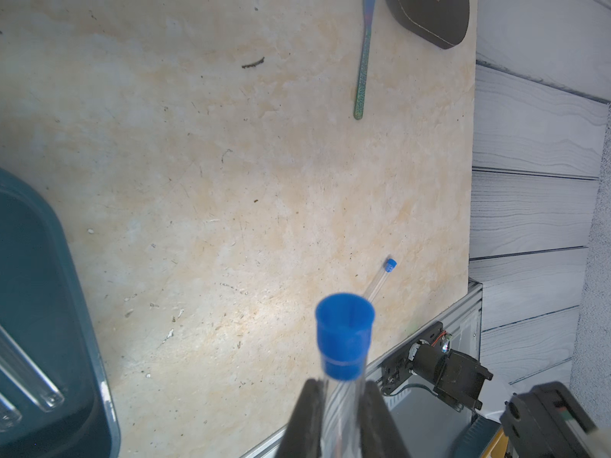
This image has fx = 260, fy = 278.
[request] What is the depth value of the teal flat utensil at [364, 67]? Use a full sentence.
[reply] The range from the camera to the teal flat utensil at [364, 67] is 373 millimetres.
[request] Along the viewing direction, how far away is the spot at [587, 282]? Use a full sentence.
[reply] Along the camera's viewing axis, the spot at [587, 282] is 484 millimetres out.
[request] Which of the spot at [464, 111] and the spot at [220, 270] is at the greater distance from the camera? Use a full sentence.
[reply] Of the two, the spot at [464, 111] and the spot at [220, 270], the farther is the spot at [464, 111].
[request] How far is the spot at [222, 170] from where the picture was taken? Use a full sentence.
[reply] In camera coordinates, the spot at [222, 170] has a depth of 290 millimetres.
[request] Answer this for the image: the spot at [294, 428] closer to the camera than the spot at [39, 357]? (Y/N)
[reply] Y
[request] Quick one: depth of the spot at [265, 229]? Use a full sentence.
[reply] In this image, the depth of the spot at [265, 229] is roughly 322 millimetres.
